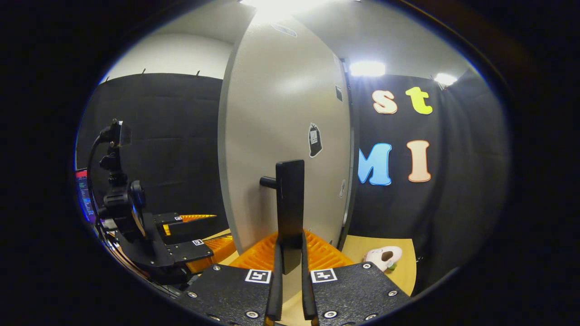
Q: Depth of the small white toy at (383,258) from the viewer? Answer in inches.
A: Estimated at 14.1 inches.
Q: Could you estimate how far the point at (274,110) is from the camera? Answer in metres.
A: Roughly 0.132 metres.
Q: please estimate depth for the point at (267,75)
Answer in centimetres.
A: I'd estimate 11.7 centimetres.
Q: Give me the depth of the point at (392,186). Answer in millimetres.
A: It's roughly 700 millimetres from the lens.
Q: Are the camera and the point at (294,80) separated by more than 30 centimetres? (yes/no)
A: no
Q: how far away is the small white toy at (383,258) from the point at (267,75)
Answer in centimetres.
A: Best guess: 67.7 centimetres.
